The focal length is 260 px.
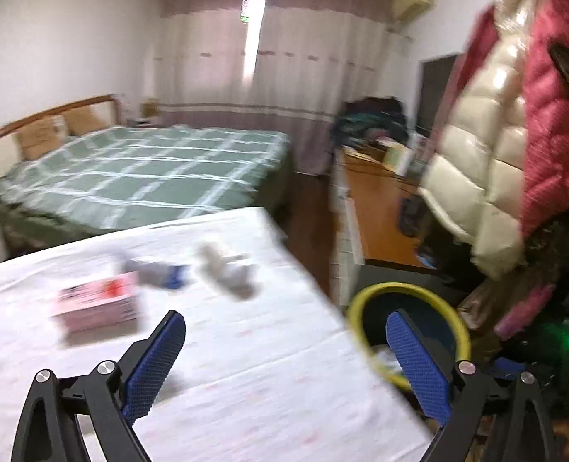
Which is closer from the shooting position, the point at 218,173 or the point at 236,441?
the point at 236,441

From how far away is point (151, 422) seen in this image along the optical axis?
0.547 ft

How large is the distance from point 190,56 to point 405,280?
3283mm

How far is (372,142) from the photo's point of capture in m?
1.857

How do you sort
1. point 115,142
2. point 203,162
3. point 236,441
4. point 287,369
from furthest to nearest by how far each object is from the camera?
1. point 115,142
2. point 203,162
3. point 287,369
4. point 236,441

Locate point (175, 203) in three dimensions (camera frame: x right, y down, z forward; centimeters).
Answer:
(-40.1, -10.5, 88.2)

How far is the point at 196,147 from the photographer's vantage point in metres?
1.623

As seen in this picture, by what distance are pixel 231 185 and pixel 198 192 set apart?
0.142 meters

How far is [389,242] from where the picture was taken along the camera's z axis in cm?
83.1

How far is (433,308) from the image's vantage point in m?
0.428

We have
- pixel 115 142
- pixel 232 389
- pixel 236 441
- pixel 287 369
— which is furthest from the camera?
pixel 115 142

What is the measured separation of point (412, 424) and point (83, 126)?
9.290 feet

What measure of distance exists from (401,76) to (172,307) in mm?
3058

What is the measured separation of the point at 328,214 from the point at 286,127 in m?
1.231

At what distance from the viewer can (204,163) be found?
1293 mm

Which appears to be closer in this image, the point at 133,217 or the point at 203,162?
the point at 133,217

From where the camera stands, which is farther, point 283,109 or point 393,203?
point 283,109

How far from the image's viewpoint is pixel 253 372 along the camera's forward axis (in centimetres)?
23.8

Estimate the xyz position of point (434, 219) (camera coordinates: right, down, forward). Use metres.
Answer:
(0.467, -0.041, 0.699)

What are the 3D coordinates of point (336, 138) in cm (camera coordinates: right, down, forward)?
(47.8, -85.8, 220.6)

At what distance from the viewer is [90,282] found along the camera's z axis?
0.258 meters

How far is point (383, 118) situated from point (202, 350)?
7.541 ft

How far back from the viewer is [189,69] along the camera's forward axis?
2.549 meters
